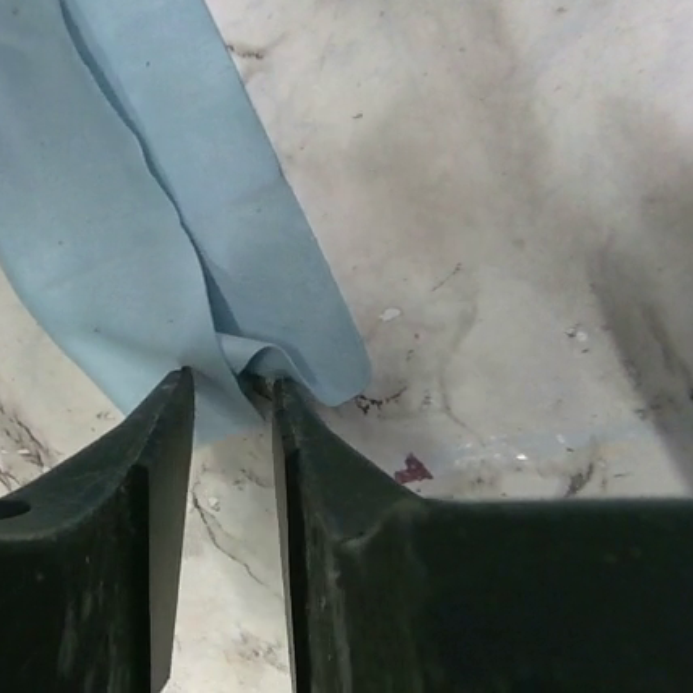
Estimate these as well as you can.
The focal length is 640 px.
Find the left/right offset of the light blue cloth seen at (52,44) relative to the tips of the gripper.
left 4.0 centimetres
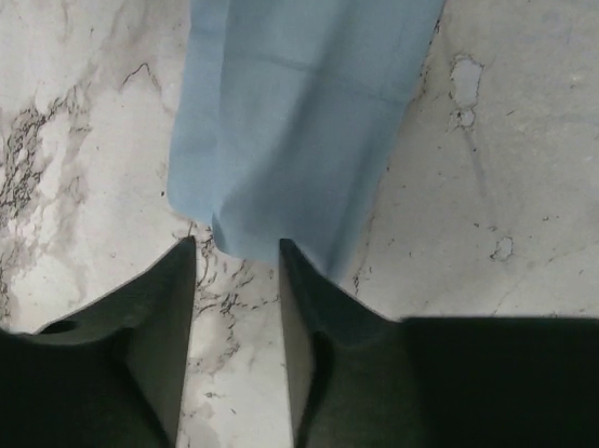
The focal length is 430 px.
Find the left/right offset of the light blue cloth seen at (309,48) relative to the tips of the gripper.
right 2.3 centimetres
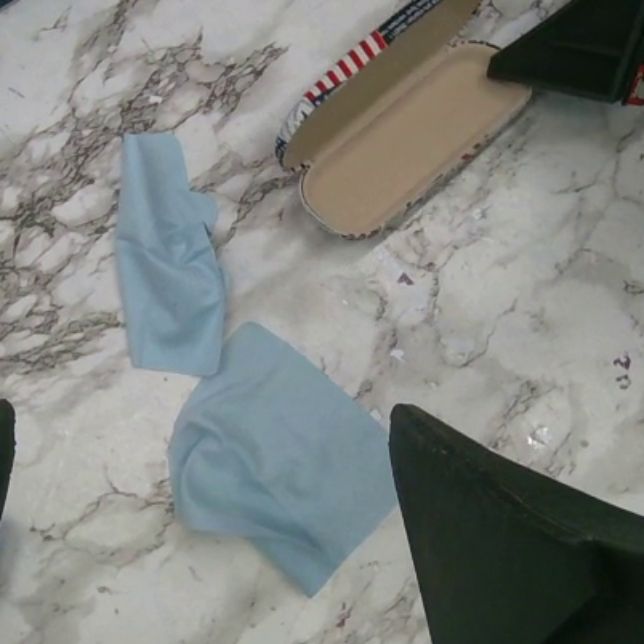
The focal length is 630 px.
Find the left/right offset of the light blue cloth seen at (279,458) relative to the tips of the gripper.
right 3.6 centimetres
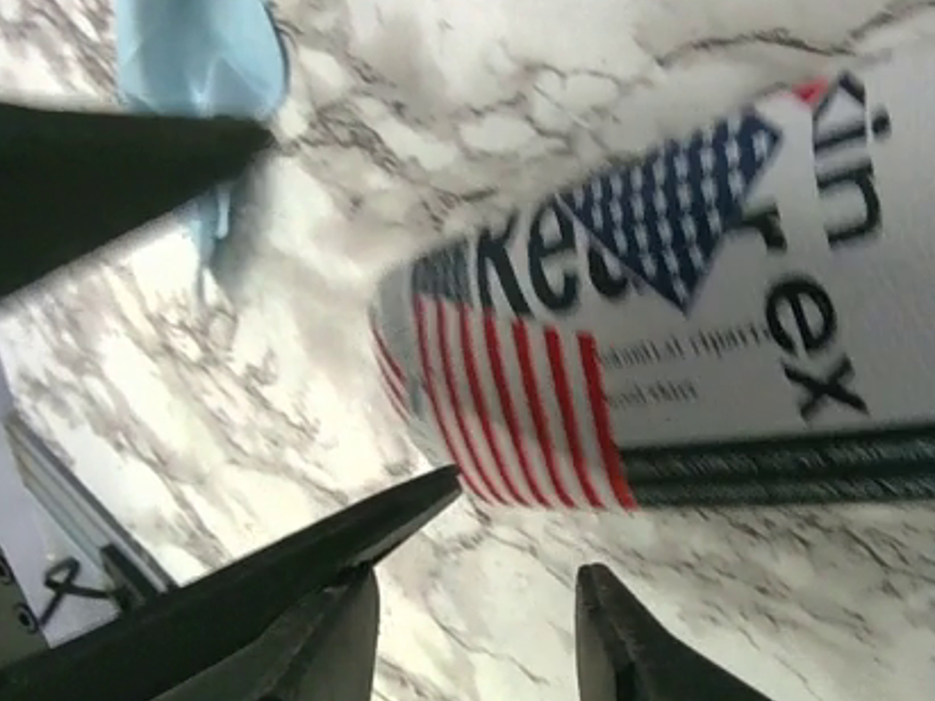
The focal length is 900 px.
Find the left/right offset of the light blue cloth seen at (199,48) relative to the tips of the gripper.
left 8.5 centimetres
